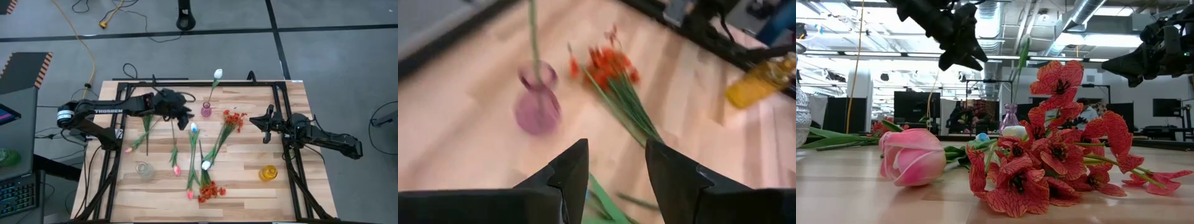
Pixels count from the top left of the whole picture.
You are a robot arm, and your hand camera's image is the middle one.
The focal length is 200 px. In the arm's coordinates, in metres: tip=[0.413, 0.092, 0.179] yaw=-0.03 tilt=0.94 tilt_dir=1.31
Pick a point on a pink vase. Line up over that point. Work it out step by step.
Pink vase: pixel (537, 107)
Where the gripper would land: (565, 200)
Error right in the image ~ -0.052 m
Error up in the image ~ 0.088 m
Image right, in the arm's axes = (cos(yaw), sin(yaw)) = (cos(-0.03), sin(-0.03)) = (1.000, -0.030)
Image up, in the arm's axes = (-sin(yaw), cos(yaw)) = (0.030, 1.000)
Move = error right * image right + error up * image up = -0.052 * (1.000, -0.030) + 0.088 * (0.030, 1.000) = (-0.049, 0.090) m
Goal = tip + move = (0.413, 0.092) + (-0.049, 0.090) = (0.364, 0.182) m
Length of the move = sqrt((-0.049)**2 + 0.090**2) = 0.102 m
Lined up already (within 0.02 m)? 0.102 >= 0.02, so no
